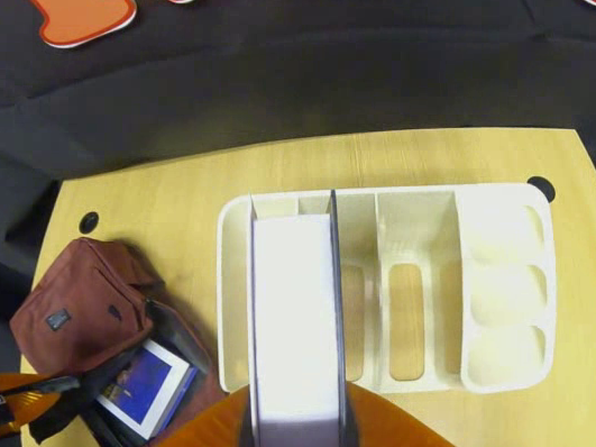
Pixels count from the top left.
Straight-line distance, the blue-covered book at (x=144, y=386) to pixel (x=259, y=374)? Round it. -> 43 centimeters.
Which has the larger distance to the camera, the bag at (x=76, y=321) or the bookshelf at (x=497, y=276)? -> The bag.
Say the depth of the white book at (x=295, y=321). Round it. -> 13 centimeters.
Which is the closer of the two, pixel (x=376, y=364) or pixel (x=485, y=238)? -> Pixel (x=485, y=238).
